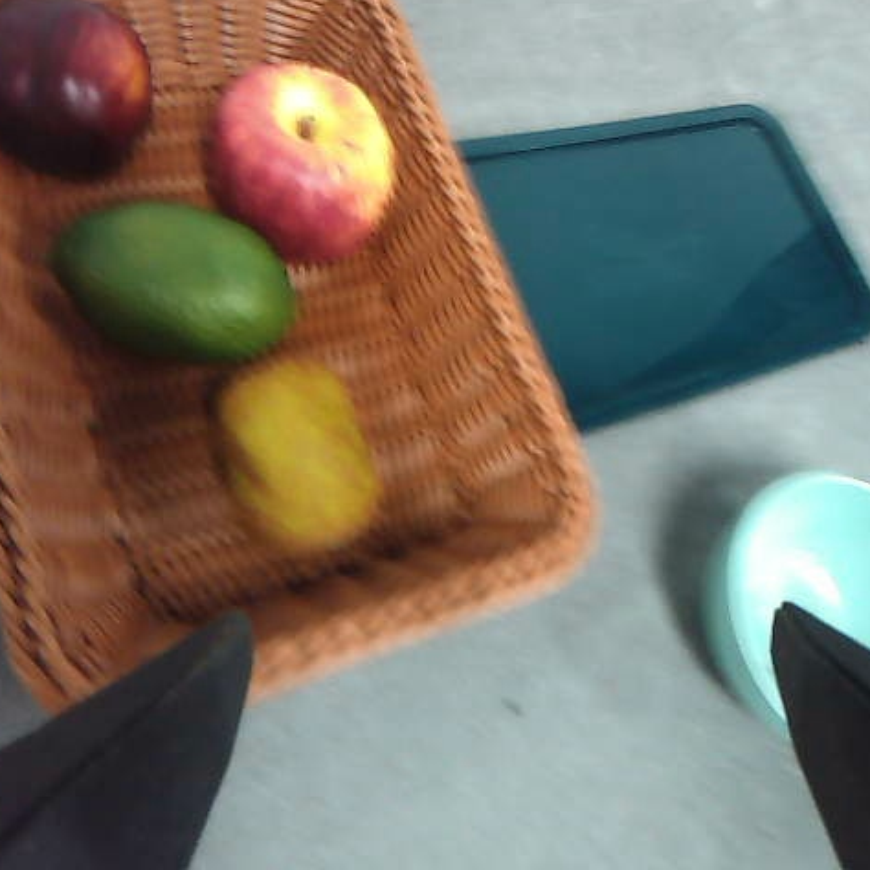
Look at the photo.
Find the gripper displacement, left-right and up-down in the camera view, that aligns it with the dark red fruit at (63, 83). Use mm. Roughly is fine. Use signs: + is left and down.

+164, -83

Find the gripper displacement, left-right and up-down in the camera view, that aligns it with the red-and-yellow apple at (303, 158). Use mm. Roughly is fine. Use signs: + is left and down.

+79, -57

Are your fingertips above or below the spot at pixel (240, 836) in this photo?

above

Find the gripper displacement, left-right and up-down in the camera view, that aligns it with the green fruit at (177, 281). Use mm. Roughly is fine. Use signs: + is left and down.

+120, -17

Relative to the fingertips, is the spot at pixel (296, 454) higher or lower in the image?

higher

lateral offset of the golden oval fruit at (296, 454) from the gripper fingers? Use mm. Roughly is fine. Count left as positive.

+77

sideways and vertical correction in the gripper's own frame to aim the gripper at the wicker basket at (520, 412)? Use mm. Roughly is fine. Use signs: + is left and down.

-1, +37

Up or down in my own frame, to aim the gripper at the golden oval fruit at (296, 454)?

down

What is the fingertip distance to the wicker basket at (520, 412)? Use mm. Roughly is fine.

208

